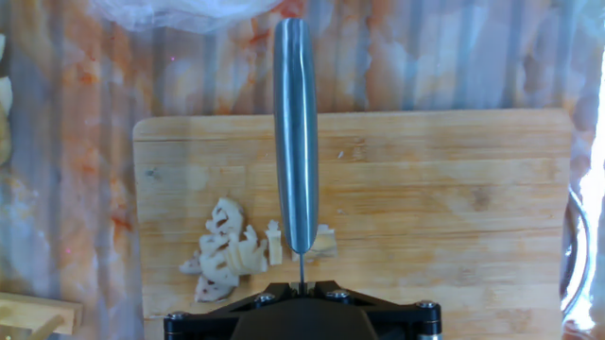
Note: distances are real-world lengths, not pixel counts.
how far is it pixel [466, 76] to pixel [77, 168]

322 millimetres.

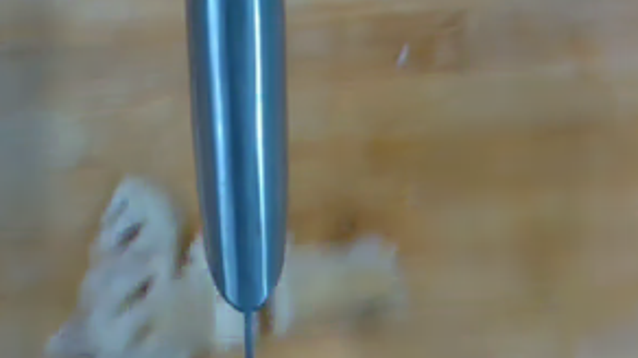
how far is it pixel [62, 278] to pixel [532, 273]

153 millimetres.

